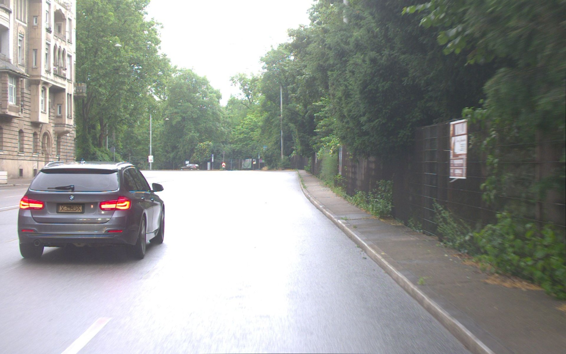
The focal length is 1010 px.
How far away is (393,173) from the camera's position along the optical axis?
24.5 meters

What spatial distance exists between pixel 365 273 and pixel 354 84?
9.82 metres

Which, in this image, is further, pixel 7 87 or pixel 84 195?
pixel 7 87

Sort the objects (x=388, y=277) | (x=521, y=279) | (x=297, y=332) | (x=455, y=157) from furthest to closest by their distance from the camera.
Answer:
(x=455, y=157) > (x=388, y=277) > (x=521, y=279) > (x=297, y=332)

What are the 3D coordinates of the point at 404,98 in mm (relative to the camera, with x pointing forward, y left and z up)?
(18906, -2310, 1395)

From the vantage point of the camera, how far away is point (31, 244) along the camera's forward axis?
13.4 metres

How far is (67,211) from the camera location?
13498mm

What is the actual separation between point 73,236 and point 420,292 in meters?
4.93

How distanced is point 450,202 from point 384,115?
11.1 feet

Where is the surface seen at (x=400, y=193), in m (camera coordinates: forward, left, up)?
(23.02, -2.71, -0.46)

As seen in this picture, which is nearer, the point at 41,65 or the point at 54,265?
the point at 54,265

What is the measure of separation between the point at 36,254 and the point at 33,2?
67.5 meters

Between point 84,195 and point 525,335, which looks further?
point 84,195

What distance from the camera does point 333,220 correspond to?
24.6 m

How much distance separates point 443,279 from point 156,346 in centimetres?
446

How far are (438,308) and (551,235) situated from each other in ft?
4.18

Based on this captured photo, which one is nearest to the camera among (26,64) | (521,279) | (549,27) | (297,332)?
(549,27)

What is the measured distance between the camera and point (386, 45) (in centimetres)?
2080

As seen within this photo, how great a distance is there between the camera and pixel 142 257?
46.2 feet

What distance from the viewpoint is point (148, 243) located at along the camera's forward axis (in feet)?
48.4

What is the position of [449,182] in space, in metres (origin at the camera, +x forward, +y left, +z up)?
(16.35, -2.73, -0.14)

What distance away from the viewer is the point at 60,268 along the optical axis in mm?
13706

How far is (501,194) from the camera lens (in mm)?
12415
